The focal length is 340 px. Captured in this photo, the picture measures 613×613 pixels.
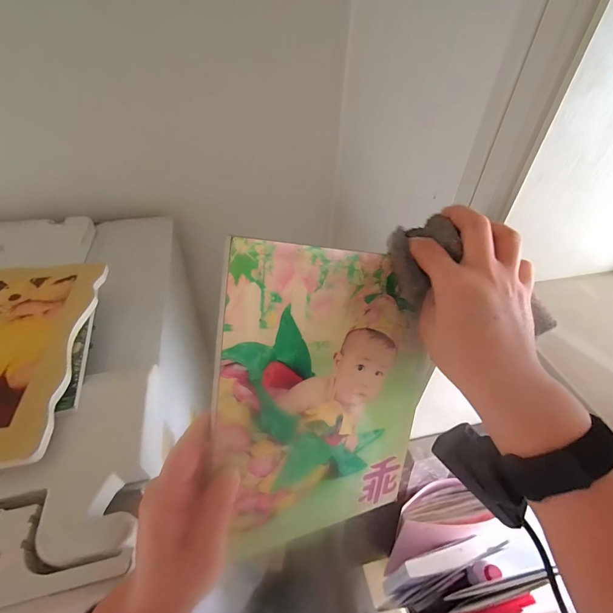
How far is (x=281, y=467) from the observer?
0.268 metres

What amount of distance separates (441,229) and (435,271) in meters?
0.047

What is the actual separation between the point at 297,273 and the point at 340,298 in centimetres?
4.2

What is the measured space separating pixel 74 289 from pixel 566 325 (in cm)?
64.9

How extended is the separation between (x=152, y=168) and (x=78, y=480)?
692 mm

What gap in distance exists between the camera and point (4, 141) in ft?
2.640

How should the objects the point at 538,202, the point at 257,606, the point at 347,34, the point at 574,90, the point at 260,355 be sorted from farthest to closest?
the point at 257,606, the point at 347,34, the point at 538,202, the point at 574,90, the point at 260,355

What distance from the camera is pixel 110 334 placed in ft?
1.617

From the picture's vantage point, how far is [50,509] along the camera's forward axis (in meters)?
0.317

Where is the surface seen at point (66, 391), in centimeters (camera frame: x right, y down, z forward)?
(-27.7, 9.8, 39.0)

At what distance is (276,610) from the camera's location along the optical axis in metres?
1.364

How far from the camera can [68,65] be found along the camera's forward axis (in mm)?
599

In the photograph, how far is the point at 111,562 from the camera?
11.55 inches

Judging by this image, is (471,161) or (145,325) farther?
(145,325)

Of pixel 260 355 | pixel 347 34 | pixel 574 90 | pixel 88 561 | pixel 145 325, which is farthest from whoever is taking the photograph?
pixel 347 34

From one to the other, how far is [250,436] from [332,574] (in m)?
1.545

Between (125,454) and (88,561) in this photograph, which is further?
(125,454)

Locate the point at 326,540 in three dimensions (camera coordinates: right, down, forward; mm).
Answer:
(85, 1009, 1458)

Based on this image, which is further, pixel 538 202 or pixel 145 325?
pixel 145 325

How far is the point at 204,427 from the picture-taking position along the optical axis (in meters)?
0.238

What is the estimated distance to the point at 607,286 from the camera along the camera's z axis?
425 millimetres

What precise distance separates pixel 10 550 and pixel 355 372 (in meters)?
0.336

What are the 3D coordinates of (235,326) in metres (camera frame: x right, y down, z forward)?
(-0.046, 0.013, 0.220)
